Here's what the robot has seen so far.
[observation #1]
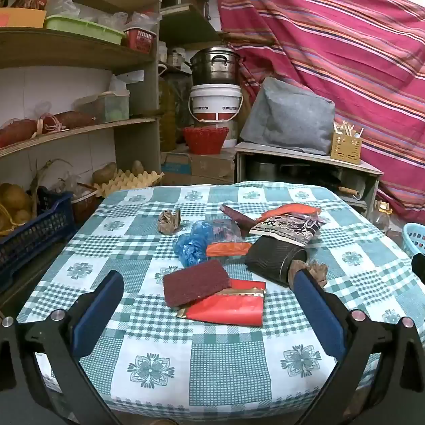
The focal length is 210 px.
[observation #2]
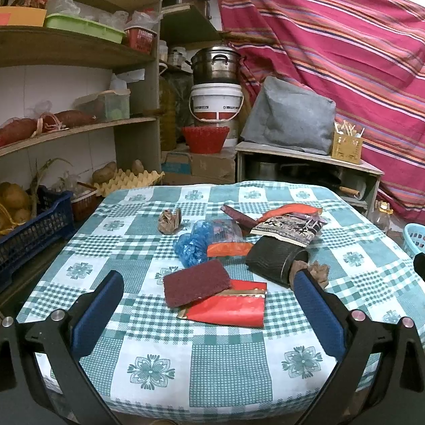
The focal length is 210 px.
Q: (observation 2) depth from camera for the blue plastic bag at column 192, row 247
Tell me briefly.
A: The camera is 30.2 centimetres from the blue plastic bag at column 192, row 247.
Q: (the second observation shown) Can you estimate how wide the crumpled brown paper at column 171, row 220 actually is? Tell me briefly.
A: It measures about 4.4 centimetres.
